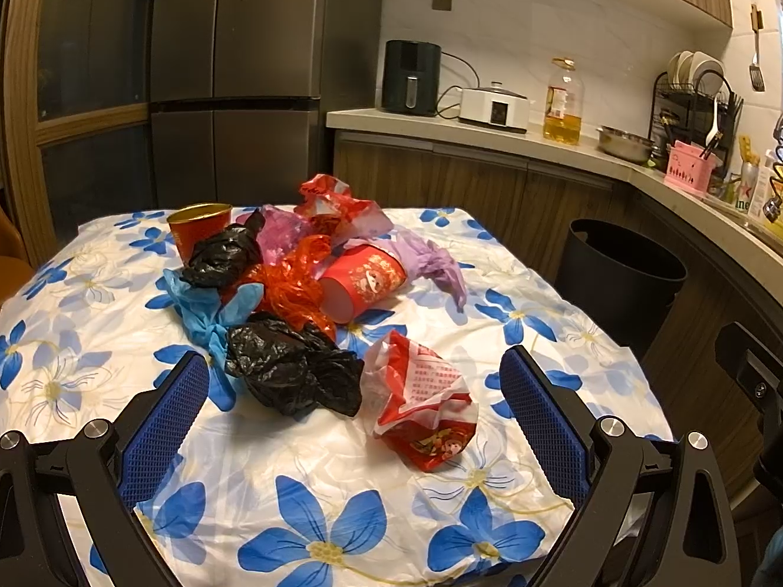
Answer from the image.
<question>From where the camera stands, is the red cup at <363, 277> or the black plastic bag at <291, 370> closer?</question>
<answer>The black plastic bag is closer to the camera.</answer>
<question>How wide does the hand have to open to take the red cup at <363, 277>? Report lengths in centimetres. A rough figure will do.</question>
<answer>Somewhere near 6 cm.</answer>
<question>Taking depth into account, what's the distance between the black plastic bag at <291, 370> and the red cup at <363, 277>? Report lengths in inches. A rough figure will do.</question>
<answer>Around 6 in, point to point.</answer>
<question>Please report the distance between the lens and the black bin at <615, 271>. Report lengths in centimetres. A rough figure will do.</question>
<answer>Close to 38 cm.</answer>
